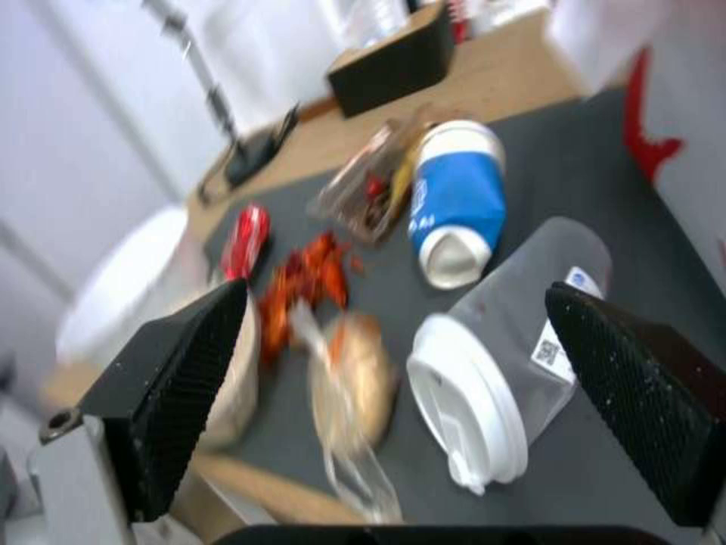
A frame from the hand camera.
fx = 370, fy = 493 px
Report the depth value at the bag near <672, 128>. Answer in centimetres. ~22.6 centimetres
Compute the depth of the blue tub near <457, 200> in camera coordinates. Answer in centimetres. ~34.4 centimetres
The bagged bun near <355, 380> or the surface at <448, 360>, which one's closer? the surface at <448, 360>
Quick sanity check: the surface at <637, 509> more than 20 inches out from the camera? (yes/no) no
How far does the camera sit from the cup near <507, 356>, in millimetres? ~228 millimetres
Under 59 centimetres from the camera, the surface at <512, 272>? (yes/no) yes
